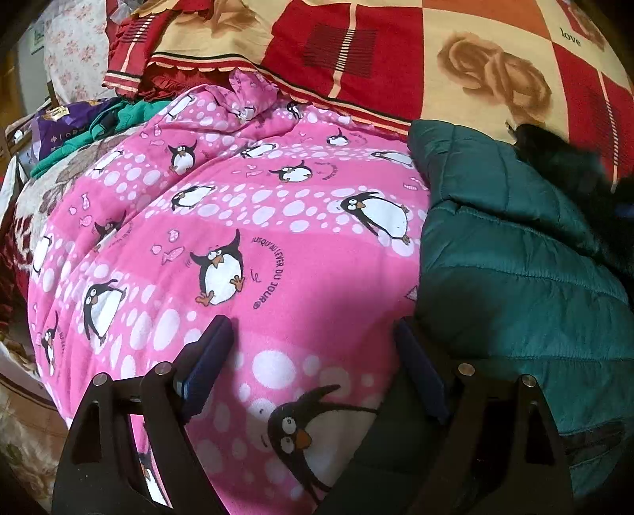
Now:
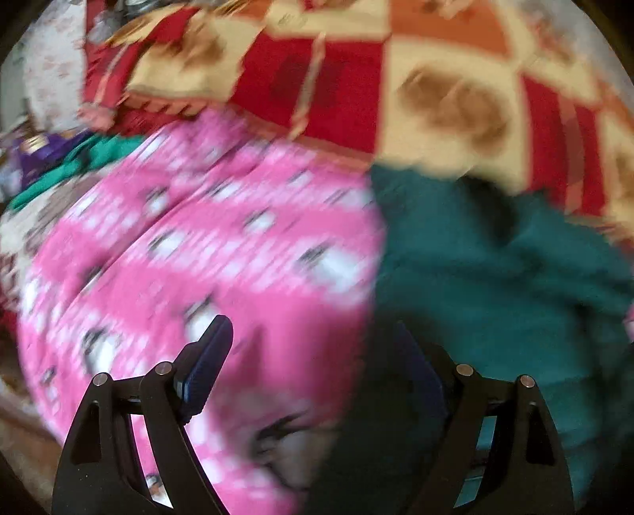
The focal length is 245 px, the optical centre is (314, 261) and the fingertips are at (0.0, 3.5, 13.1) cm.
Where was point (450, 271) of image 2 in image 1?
[511, 225]
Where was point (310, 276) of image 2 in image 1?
[351, 222]
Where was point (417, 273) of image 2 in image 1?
[474, 226]
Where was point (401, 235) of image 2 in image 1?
[453, 186]
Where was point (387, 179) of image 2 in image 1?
[431, 135]
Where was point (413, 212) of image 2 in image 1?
[461, 166]
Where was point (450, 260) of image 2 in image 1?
[513, 210]
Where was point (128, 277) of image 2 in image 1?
[145, 230]
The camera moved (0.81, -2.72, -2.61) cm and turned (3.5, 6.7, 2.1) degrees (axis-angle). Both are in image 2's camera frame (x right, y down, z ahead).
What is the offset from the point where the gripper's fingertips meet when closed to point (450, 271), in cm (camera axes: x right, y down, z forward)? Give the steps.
Same point in image 1: (511, 225)
Lens distortion: too large to triangulate
Depth ≈ 16.3 cm
Right of the camera ≈ 10.2 cm
Down from the camera ≈ 0.8 cm
From the fingertips = (right, down, depth) − fingertips = (10.2, 0.8, 16.3) − (0.0, 3.5, 13.1) = (10.2, -2.7, 3.2) cm
Would the fingertips close on that exact spot? no
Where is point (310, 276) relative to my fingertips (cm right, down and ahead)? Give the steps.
Same point in image 1: (351, 222)
Lens distortion: small
Corrected for the turn = (351, 222) rotated by (-3.5, -6.7, -2.1) degrees = (321, 237)
Shift in y = 237 − 276 = -39 px
Pixels from centre = 237 − 261 = -24 px
Depth = (focal length × move down − pixels from centre × move ahead) ÷ shift = (245 × (-2.72) − (-24) × (-2.61)) ÷ (-39) = (-666.4 − 62.64) ÷ (-39) = -729.04 ÷ (-39) = 18.7 cm
Right of the camera = (x − centre x) × depth ÷ focal length = (310 − 314) × 18.7 ÷ 245 = -0.3 cm
Down from the camera = (y − centre y) × depth ÷ focal length = (276 − 261) × 18.7 ÷ 245 = 1.1 cm
From the fingertips = (right, down, depth) − fingertips = (-0.3, 1.1, 18.7) − (0.0, 3.5, 13.1) = (-0.3, -2.4, 5.6) cm
Would the fingertips close on that exact spot? no
